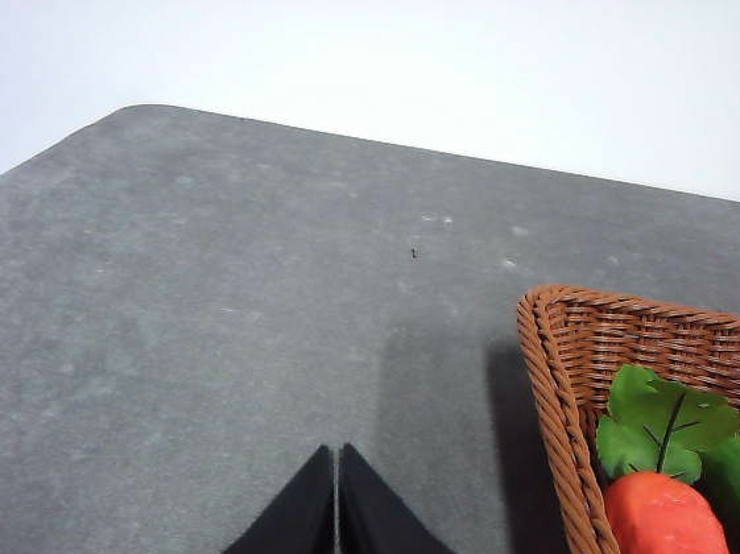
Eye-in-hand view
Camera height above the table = 22 cm
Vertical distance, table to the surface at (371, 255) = 0 cm
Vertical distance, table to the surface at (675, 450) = 5 cm
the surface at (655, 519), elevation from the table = 5 cm
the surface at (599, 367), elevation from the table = 3 cm
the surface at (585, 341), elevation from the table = 4 cm
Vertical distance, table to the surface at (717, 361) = 5 cm
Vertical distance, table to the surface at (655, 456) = 5 cm
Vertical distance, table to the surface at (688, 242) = 0 cm
